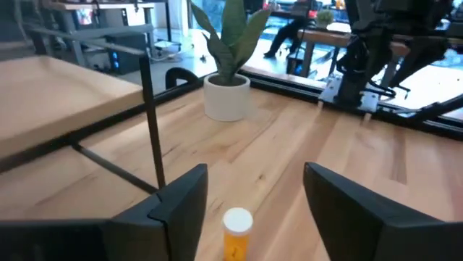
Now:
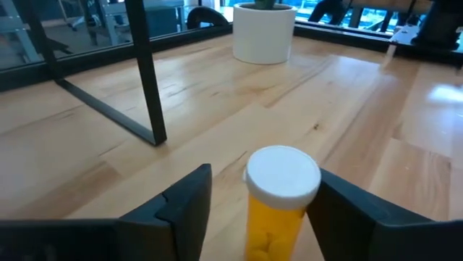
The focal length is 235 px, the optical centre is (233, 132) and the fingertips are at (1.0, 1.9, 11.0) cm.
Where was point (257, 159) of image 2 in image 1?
[228, 215]
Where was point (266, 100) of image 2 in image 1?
[229, 156]
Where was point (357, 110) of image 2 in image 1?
[288, 161]
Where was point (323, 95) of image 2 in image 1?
[268, 149]
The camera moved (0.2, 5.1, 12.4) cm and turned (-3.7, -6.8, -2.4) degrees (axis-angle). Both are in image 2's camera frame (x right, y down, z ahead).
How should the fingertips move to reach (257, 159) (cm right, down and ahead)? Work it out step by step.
Match in image 1: (228, 215)
Lens distortion: small
Without the rotation = (228, 215) rotated by (3.7, 6.8, 2.4) degrees = (253, 199)
Parallax in y = 199 - 159 = 40 px
Pixels from centre = 199 - 132 = 67 px
Depth = (focal length * move down - pixels from centre * move ahead) / parallax = (235 * 5.1 - 67 * 12.4) / 40 = (1198.5 - 830.8) / 40 = 367.7 / 40 = 9.2 cm
Right of the camera = (x - centre x) * depth / focal length = (257 - 233) * 9.2 / 235 = 0.9 cm
Down from the camera = (y - centre y) * depth / focal length = (159 - 132) * 9.2 / 235 = 1.1 cm
Offset = (right, down, depth) - fingertips = (0.9, 1.1, 9.2) - (1.0, 1.9, 11.0) = (-0.1, -0.8, -1.8) cm
Is that point where the fingertips would close? maybe
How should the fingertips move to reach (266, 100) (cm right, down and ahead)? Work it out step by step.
Match in image 1: (229, 156)
Lens distortion: small
Without the rotation = (229, 156) rotated by (3.7, 6.8, 2.4) degrees = (256, 141)
Parallax in y = 141 - 100 = 41 px
Pixels from centre = 141 - 132 = 9 px
Depth = (focal length * move down - pixels from centre * move ahead) / parallax = (235 * 5.1 - 9 * 12.4) / 41 = (1198.5 - 111.6) / 41 = 1086.9 / 41 = 26.5 cm
Right of the camera = (x - centre x) * depth / focal length = (266 - 233) * 26.5 / 235 = 3.7 cm
Down from the camera = (y - centre y) * depth / focal length = (100 - 132) * 26.5 / 235 = -3.6 cm
Offset = (right, down, depth) - fingertips = (3.7, -3.6, 26.5) - (1.0, 1.9, 11.0) = (2.7, -5.5, 15.5) cm
Is that point where the fingertips would close? no
